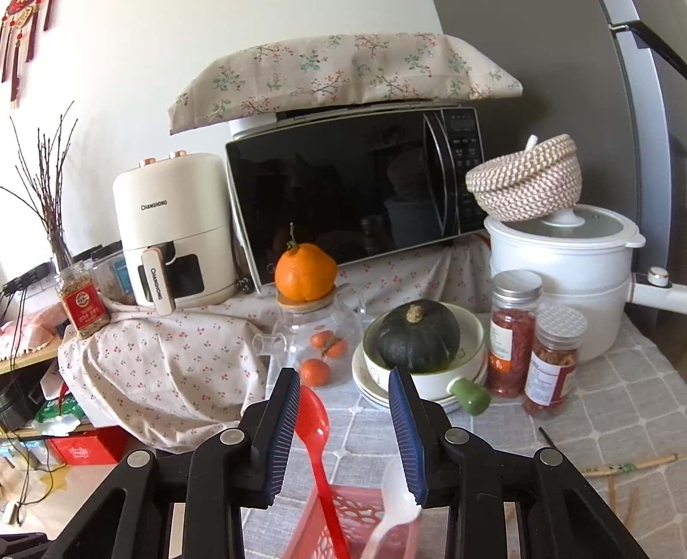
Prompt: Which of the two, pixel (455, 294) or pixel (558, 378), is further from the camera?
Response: pixel (455, 294)

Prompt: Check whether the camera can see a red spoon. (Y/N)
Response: Y

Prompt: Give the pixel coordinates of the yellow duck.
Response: Not in this picture

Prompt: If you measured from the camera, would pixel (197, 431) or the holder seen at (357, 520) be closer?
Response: holder seen at (357, 520)

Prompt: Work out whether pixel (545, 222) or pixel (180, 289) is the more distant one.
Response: pixel (180, 289)

